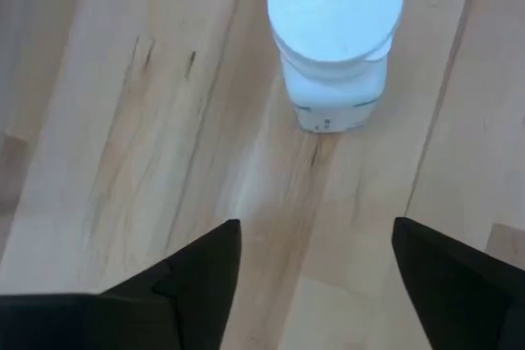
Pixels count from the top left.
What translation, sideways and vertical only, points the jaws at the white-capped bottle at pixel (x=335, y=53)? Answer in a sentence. Getting the TCP in line with the white-capped bottle at pixel (x=335, y=53) takes 0.1 inches to the right and 2.3 inches up.
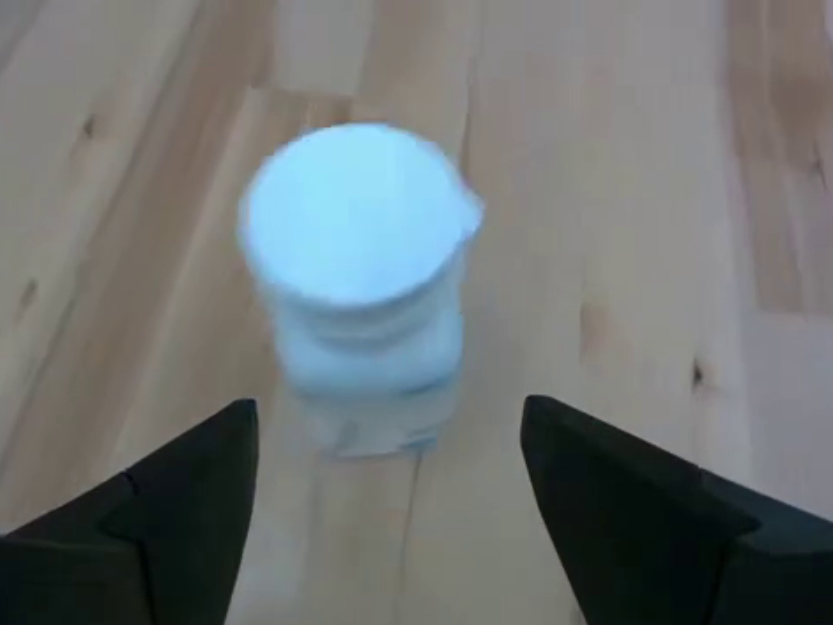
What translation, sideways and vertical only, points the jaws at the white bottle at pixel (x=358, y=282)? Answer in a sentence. Getting the TCP in line with the white bottle at pixel (x=358, y=282) takes 0.3 inches to the left and 1.2 inches up.
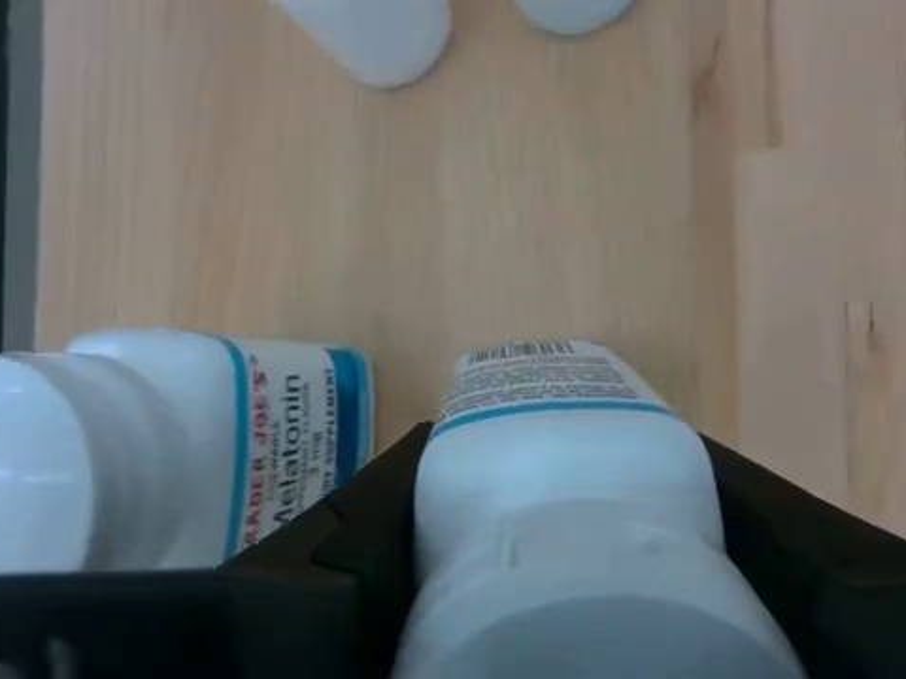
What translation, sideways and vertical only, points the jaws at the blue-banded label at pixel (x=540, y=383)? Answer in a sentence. Getting the TCP in line with the blue-banded label at pixel (x=540, y=383) takes 0.1 inches to the left and 0.7 inches up.
